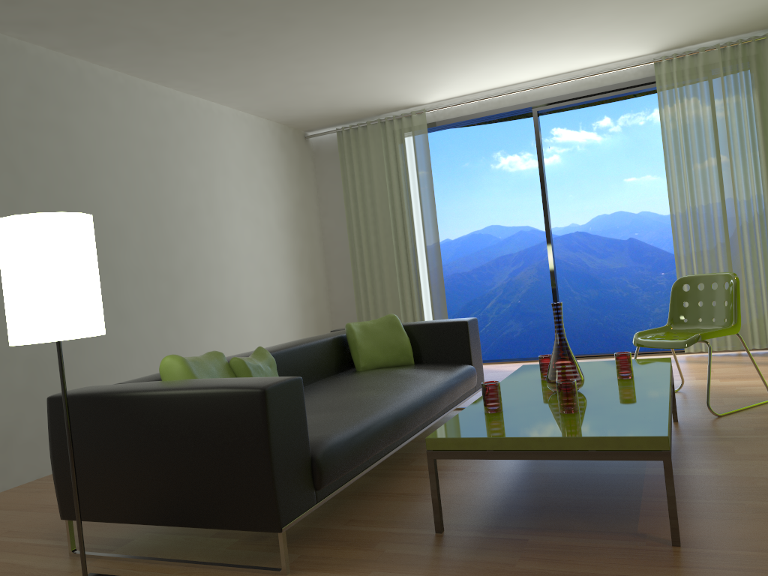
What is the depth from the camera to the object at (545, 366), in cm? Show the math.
Edges: (544, 354), (544, 379)
Real size parallel to the image plane ≈ 12.7 cm
Size in the image = 379 - 354 = 25 px
Focal length ≈ 670 px
Depth = focal length · real size / size in the image = 670 · 12.7 / 25 = 340.4 cm
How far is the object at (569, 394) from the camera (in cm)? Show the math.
Edges: (565, 379), (569, 413)
Real size parallel to the image plane ≈ 13.5 cm
Size in the image = √((569 - 565)² + (413 - 379)²) = 34 px
Depth = focal length · real size / size in the image = 670 · 13.5 / 34 = 266.0 cm
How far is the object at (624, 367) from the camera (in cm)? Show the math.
Edges: (622, 351), (625, 379)
Real size parallel to the image plane ≈ 13.1 cm
Size in the image = √((625 - 622)² + (379 - 351)²) = 28 px
Depth = focal length · real size / size in the image = 670 · 13.1 / 28 = 313.5 cm
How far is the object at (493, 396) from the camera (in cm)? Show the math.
Edges: (490, 380), (493, 413)
Real size parallel to the image plane ≈ 13.2 cm
Size in the image = √((493 - 490)² + (413 - 380)²) = 33 px
Depth = focal length · real size / size in the image = 670 · 13.2 / 33 = 268.0 cm
